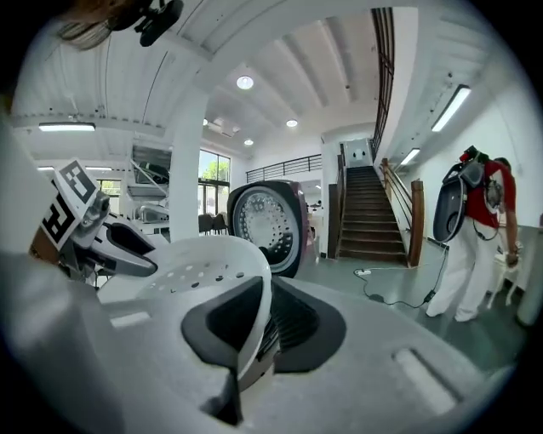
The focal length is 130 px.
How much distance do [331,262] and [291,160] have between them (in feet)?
18.308

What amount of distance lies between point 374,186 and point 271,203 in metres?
4.546

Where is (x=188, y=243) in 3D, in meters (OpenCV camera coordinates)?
(-0.132, 0.044, 0.182)

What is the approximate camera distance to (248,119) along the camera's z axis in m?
5.079

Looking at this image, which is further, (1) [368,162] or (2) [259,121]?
(2) [259,121]

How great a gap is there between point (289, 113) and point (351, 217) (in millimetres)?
5488

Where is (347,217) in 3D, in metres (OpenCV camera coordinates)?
(1.775, 0.016, 2.758)

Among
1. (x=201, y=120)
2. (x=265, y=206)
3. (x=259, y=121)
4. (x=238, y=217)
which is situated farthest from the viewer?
(x=259, y=121)

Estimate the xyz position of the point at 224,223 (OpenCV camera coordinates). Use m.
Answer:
(-1.246, 0.171, 3.270)

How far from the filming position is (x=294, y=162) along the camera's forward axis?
6.145m

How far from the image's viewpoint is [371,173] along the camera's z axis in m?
4.082

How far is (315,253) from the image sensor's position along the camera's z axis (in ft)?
7.784

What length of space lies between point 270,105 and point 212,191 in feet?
16.518

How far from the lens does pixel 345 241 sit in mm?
2272

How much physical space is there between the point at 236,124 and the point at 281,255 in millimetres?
6948

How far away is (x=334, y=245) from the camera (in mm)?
2081

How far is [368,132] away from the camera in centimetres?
424.4

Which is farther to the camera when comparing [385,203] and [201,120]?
[385,203]

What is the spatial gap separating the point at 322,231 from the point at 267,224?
2.117 metres

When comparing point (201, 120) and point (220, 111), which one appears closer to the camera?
point (201, 120)

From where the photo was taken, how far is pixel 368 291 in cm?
111.0

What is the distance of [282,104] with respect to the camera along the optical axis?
4413 millimetres

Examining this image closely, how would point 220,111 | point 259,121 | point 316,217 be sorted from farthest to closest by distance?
point 259,121
point 220,111
point 316,217
